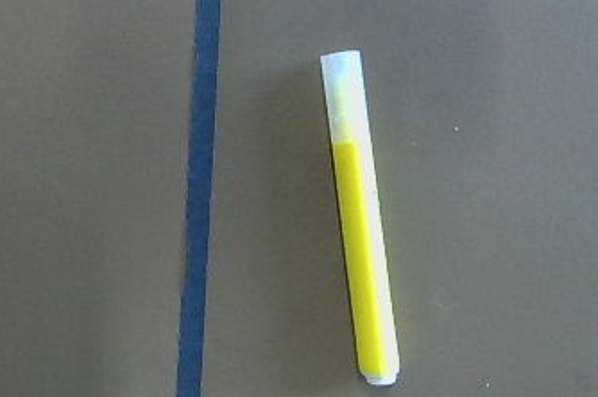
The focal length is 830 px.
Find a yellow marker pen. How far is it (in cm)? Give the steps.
Location: (367, 269)
Edges: (339, 51), (381, 383)
Size in pixels = √((381 − 339)² + (383 − 51)²) = 335 px
Real size ≈ 13.4 cm
Depth = focal length × real size / size in pixels = 830 × 13.4 / 335 = 33.2 cm
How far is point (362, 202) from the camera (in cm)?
32.8
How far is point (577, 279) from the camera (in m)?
0.34
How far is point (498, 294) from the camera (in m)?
0.34
